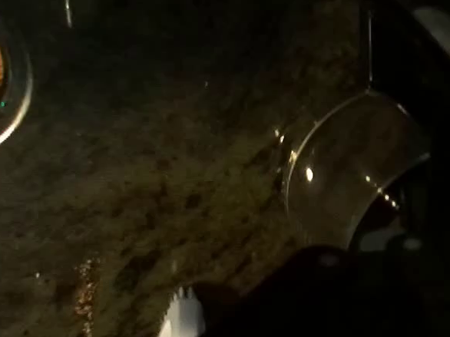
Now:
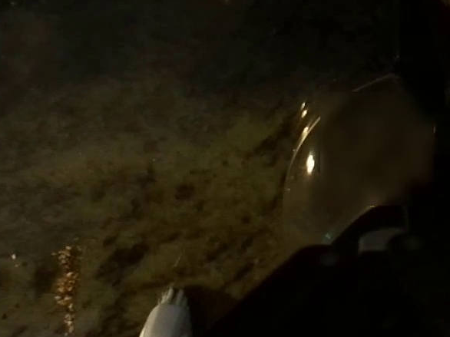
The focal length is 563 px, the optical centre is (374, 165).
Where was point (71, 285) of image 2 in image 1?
[91, 295]
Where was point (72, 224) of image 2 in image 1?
[92, 240]
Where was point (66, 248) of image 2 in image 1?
[87, 261]
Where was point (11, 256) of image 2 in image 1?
[34, 274]
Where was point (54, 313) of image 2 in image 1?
[74, 323]
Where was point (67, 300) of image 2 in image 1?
[87, 309]
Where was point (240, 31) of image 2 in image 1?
[239, 65]
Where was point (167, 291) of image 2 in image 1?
[178, 290]
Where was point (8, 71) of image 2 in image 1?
[39, 110]
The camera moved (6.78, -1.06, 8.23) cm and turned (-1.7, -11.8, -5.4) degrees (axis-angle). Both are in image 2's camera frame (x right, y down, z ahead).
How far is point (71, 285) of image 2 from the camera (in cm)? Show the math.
In image 1: (91, 295)
Lens distortion: small
Without the rotation = (91, 295) rotated by (1.7, 11.8, 5.4) degrees = (216, 248)
Parallax in x = 216 − 71 = 145 px
Pixels from centre = 216 − 374 = -158 px
Depth = (focal length × move right − pixels from centre × move ahead) ÷ parallax = (563 × 6.78 − (-158) × 8.23) ÷ 145 = (3817.14 − (-1300.34)) ÷ 145 = 5117.48 ÷ 145 = 35.3 cm
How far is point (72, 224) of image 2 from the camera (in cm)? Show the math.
In image 1: (92, 240)
Lens distortion: small
Without the rotation = (92, 240) rotated by (1.7, 11.8, 5.4) degrees = (221, 198)
Parallax in x = 221 − 72 = 149 px
Pixels from centre = 221 − 374 = -153 px
Depth = (focal length × move right − pixels from centre × move ahead) ÷ parallax = (563 × 6.78 − (-153) × 8.23) ÷ 149 = (3817.14 − (-1259.19)) ÷ 149 = 5076.33 ÷ 149 = 34.1 cm
